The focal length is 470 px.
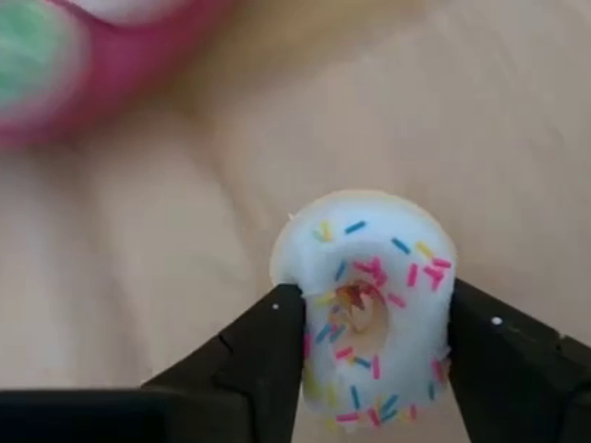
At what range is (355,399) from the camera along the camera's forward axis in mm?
90

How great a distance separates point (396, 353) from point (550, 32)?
10.9 cm

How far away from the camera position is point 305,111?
6.01 inches

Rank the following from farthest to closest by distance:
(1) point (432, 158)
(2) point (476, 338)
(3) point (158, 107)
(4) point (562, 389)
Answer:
(3) point (158, 107) → (1) point (432, 158) → (2) point (476, 338) → (4) point (562, 389)

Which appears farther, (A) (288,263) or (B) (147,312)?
(B) (147,312)

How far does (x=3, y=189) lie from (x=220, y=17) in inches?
4.19

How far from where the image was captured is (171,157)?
0.542 feet

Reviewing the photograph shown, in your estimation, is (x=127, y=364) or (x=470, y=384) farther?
(x=127, y=364)

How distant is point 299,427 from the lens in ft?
0.43

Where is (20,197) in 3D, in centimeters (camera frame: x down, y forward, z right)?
(-0.9, 18.3, -10.4)

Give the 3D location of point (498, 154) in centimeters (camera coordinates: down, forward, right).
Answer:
(-1.9, 13.0, 5.9)

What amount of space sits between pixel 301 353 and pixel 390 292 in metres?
0.02

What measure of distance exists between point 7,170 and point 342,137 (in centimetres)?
13.4

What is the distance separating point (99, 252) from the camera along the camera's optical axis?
166 mm

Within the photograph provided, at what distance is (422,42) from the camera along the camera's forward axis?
0.14 m

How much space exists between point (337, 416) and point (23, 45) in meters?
0.15

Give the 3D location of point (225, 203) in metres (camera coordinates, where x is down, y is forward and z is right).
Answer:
(-0.006, 0.154, -0.023)

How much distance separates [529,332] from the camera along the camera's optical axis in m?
0.07

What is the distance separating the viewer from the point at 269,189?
0.494ft

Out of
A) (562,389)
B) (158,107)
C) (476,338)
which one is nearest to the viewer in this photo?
(562,389)

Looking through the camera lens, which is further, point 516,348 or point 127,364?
point 127,364

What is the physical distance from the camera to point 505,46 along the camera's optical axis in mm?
137

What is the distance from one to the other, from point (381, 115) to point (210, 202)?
6.2 centimetres
